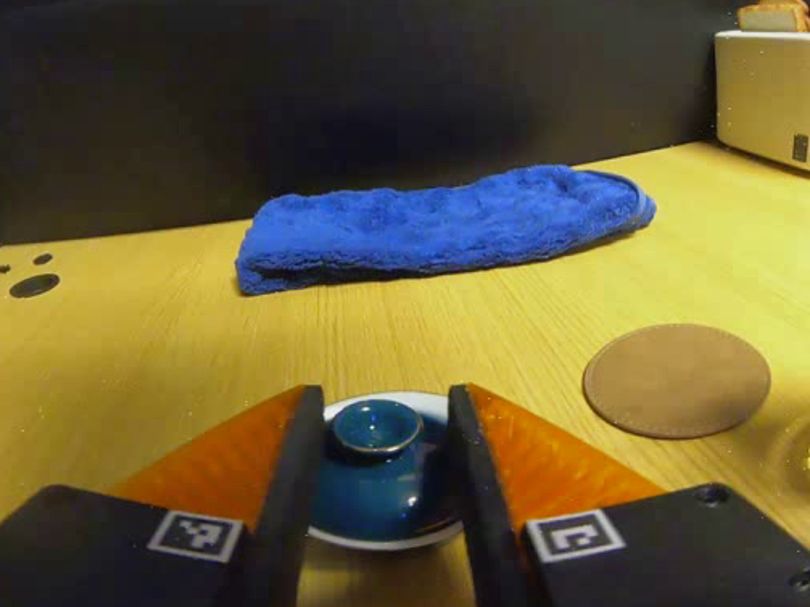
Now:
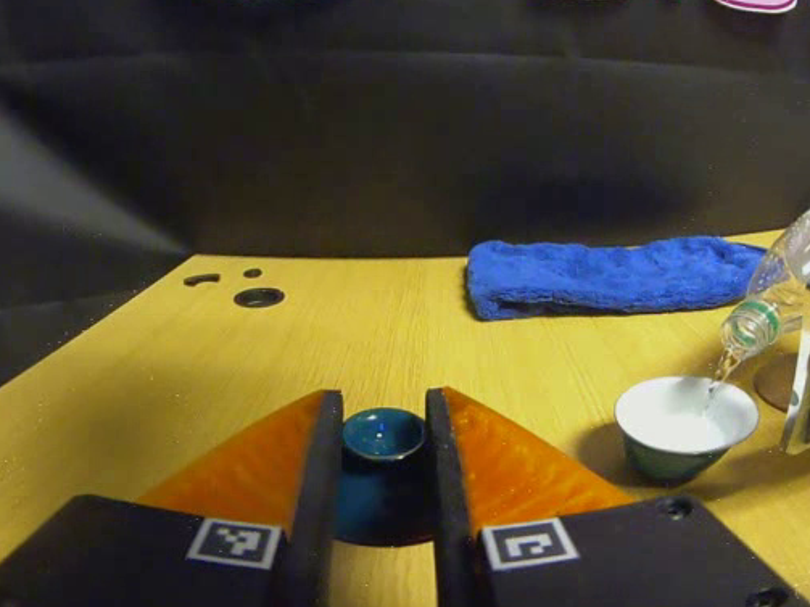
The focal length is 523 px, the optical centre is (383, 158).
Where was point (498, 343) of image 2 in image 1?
[255, 324]
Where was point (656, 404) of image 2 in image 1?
hidden
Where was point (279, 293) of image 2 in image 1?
[55, 280]
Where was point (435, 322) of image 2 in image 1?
[195, 301]
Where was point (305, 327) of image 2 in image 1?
[65, 316]
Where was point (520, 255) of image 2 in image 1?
[309, 209]
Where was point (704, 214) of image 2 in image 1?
[549, 140]
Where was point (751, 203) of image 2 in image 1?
[606, 123]
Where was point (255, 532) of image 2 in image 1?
on the gripper
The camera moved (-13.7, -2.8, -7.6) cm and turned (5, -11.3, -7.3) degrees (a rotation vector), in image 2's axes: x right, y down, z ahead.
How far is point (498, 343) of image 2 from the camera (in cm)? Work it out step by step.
Match in image 1: (255, 324)
Lens distortion: too large to triangulate
Depth ≈ 41.2 cm
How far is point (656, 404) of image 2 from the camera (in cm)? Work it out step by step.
Match in image 1: hidden, so can't triangulate
Depth ≈ 23.4 cm
